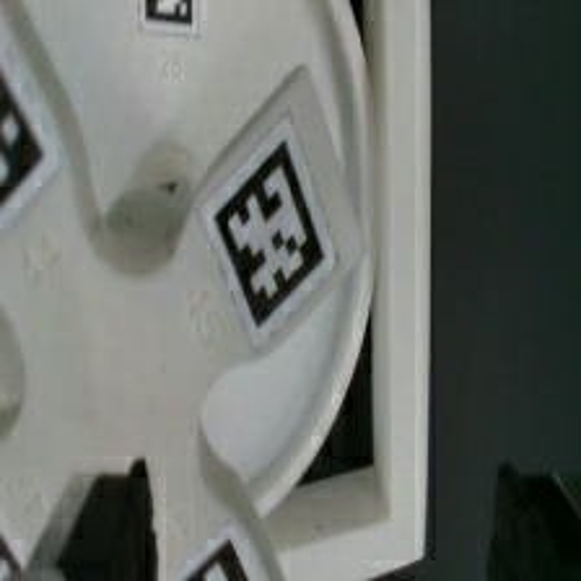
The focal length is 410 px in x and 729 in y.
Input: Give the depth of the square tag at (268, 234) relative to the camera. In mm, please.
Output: 100 mm.
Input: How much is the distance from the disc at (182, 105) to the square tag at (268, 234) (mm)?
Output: 116 mm.
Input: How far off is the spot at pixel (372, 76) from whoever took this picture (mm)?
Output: 200 mm.
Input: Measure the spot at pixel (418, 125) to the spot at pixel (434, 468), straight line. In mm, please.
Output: 130 mm.
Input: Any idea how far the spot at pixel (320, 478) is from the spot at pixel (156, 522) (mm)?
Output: 152 mm.
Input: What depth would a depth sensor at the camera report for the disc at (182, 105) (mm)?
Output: 197 mm.
